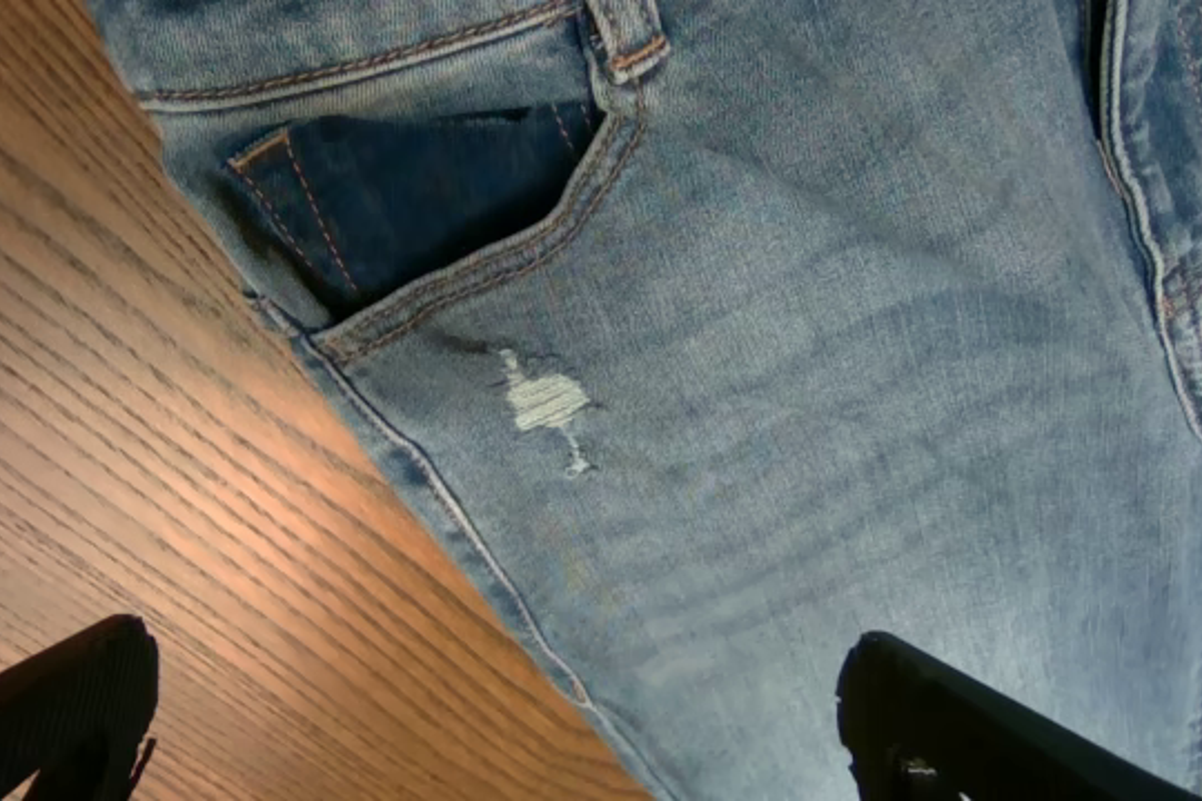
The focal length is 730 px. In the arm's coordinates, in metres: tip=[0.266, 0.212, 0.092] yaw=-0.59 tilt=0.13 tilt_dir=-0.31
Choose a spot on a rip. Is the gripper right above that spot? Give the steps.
Rip: at (548, 399)
Spot straight below the gripper: (450, 370)
Offset right in the picture ≈ 0.026 m
Offset up in the picture ≈ -0.009 m
Picture right, in the arm's axes = (cos(yaw), sin(yaw)) = (cos(-0.59), sin(-0.59)) = (0.831, -0.556)
Picture up, in the arm's axes = (-sin(yaw), cos(yaw)) = (0.556, 0.831)
Move = offset right · picture right + offset up · picture up = 0.026 · (0.831, -0.556) + (-0.009) · (0.556, 0.831) = (0.017, -0.022) m
Goal = tip + move = (0.266, 0.212) + (0.017, -0.022) = (0.283, 0.190) m
Distance to move = √(0.017² + (-0.022)²) = 0.028 m
Lined up (within 0.02 m)? 0.028 ≥ 0.02, so no
